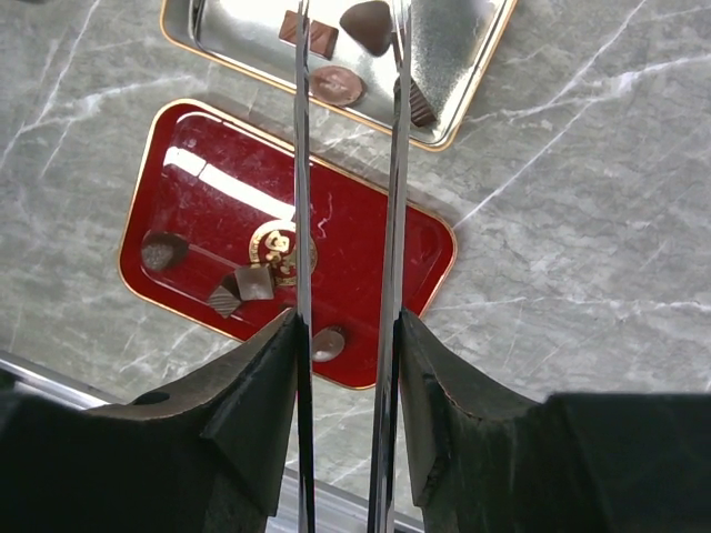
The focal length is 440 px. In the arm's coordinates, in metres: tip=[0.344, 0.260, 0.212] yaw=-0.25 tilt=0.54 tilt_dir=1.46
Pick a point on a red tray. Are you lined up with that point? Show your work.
Red tray: at (367, 233)
Going straight down, the gripper lands at: (380, 202)
Error right in the picture ~ -0.011 m
Error up in the picture ~ -0.026 m
Picture right, in the arm's axes = (cos(yaw), sin(yaw)) = (cos(-0.25), sin(-0.25)) = (0.969, -0.247)
Picture up, in the arm's axes = (-sin(yaw), cos(yaw)) = (0.247, 0.969)
Move = error right * picture right + error up * picture up = -0.011 * (0.969, -0.247) + (-0.026) * (0.247, 0.969) = (-0.017, -0.022) m
Target = tip + move = (0.344, 0.260) + (-0.017, -0.022) = (0.327, 0.238) m
Length of the move = sqrt((-0.017)**2 + (-0.022)**2) = 0.028 m
Lined up (within 0.02 m)? 0.028 >= 0.02, so no
